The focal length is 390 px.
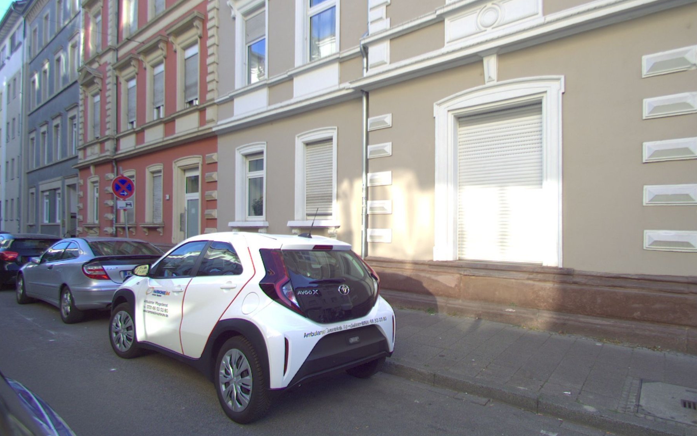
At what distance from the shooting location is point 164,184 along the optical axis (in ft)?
43.9

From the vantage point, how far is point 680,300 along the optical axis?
456 cm

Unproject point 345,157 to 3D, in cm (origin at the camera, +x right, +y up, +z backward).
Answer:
(-7, 126, -829)

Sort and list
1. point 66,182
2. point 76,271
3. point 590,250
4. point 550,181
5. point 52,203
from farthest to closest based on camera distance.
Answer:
point 52,203 > point 66,182 > point 76,271 > point 550,181 > point 590,250

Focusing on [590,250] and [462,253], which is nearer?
[590,250]

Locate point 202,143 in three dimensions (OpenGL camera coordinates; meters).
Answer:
(-4.46, 2.21, -11.89)

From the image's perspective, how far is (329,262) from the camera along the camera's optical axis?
3.83 metres

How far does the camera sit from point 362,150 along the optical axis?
8011 millimetres

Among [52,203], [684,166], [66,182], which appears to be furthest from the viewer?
[52,203]

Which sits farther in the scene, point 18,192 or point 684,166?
point 18,192

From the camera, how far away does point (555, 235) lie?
5.51 metres

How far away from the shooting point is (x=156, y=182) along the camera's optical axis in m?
14.1

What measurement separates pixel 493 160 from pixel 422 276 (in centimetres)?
221

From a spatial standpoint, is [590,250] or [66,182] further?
[66,182]

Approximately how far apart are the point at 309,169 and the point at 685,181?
6785 mm

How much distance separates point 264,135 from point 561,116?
6.88 meters

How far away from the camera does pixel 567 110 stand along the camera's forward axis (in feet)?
17.9

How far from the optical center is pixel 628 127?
500 centimetres

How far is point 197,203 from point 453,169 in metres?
8.86

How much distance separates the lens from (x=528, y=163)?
6.00m

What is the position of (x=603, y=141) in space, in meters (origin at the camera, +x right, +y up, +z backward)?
(3.39, 0.99, -5.14)

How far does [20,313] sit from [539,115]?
31.5ft

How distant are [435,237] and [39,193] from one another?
25.7 metres
